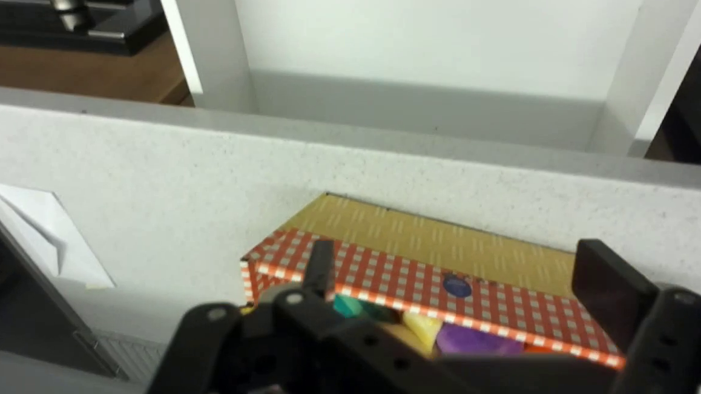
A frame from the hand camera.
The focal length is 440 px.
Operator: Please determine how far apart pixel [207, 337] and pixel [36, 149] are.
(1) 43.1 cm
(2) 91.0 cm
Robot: 1
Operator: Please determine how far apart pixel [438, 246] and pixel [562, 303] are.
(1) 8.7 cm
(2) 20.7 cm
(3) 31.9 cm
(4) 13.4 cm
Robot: 1
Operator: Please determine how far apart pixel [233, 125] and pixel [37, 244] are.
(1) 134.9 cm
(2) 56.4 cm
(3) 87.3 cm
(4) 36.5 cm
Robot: 4
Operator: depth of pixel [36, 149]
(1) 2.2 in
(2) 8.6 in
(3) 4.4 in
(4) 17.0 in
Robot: 4
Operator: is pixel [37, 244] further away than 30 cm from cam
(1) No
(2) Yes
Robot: 2
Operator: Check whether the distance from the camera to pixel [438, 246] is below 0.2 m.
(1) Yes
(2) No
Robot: 2
